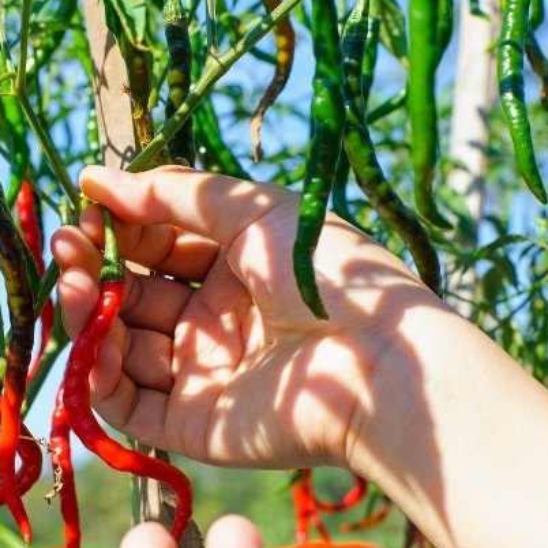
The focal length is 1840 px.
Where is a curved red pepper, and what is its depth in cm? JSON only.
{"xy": [94, 428], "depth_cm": 68.8}
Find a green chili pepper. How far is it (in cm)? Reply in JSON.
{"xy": [17, 314], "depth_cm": 65.8}
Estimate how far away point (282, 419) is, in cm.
70.0
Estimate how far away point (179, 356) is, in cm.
76.4
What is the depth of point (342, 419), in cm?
68.6
